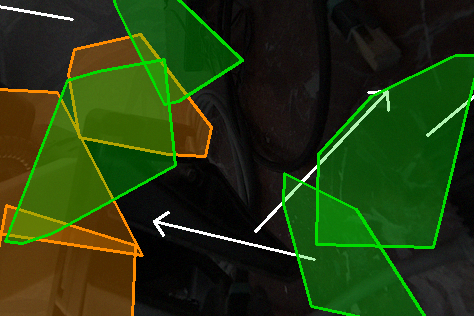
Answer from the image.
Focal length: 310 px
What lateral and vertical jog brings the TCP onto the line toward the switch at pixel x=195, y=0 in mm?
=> You'd go 42 millimetres left and 39 millimetres up.
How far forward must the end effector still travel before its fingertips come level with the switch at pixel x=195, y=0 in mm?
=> The switch at pixel x=195, y=0: 352 millimetres.
